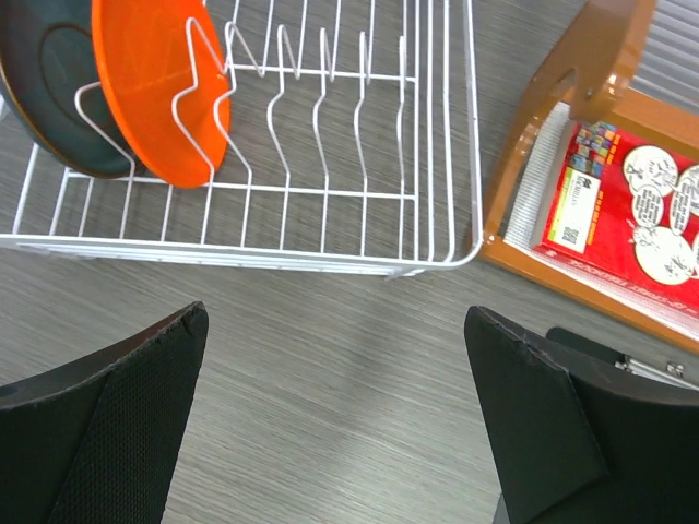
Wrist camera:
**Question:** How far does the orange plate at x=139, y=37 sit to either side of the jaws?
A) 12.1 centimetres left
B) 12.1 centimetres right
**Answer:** A) 12.1 centimetres left

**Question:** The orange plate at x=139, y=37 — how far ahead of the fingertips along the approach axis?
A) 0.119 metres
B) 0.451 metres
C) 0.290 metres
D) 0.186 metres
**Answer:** D) 0.186 metres

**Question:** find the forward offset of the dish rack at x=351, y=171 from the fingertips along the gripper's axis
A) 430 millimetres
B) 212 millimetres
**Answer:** B) 212 millimetres

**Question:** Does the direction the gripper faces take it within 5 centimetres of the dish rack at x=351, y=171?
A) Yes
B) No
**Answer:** B) No

